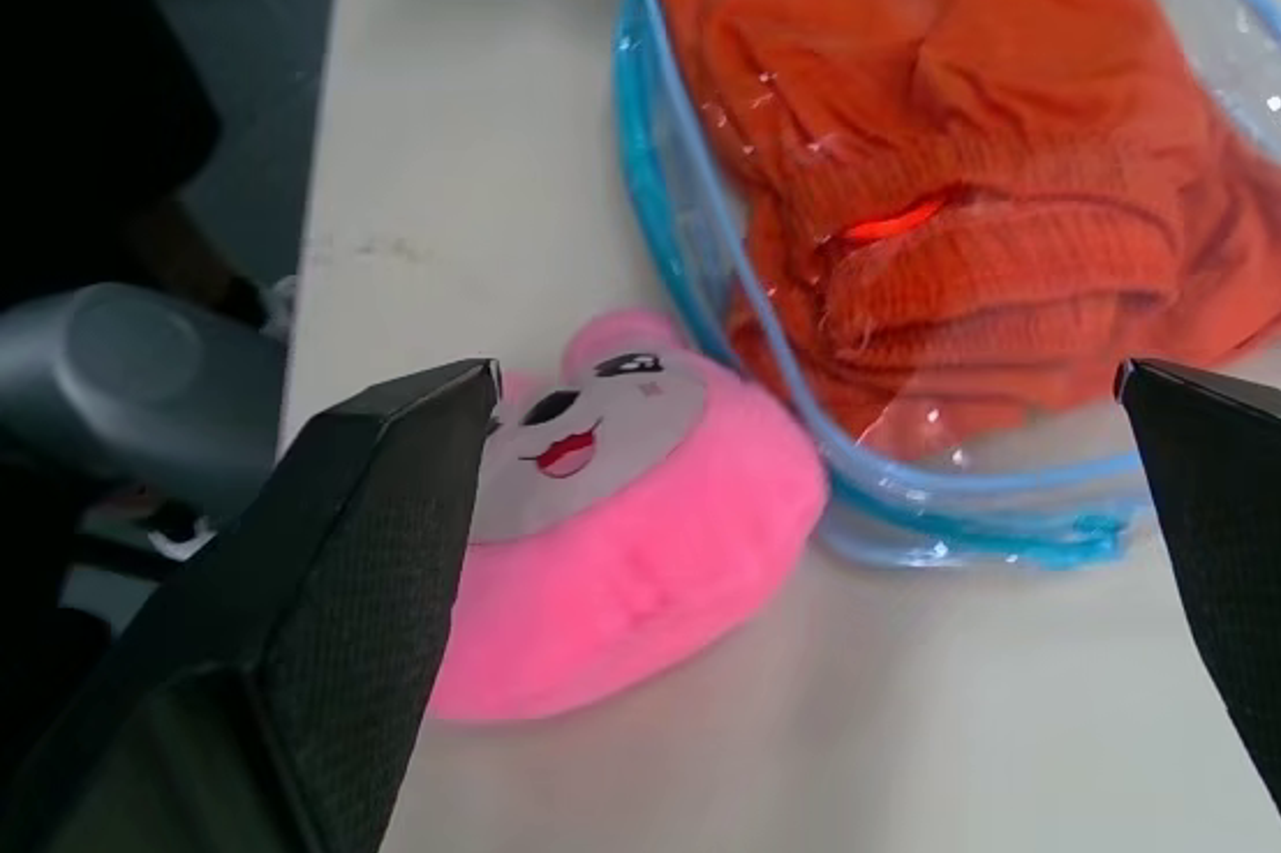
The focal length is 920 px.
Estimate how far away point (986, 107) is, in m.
0.26
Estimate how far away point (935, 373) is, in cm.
22.2
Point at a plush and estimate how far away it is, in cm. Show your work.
Pixel: (650, 486)
Endpoints: (607, 694), (682, 343)
Span in the image = √((682 − 607)² + (694 − 343)²) = 359 px
Actual span ≈ 7.1 cm
Distance = focal length × actual span / span in the image = 920 × 7.1 / 359 = 18.2 cm
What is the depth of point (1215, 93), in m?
0.29
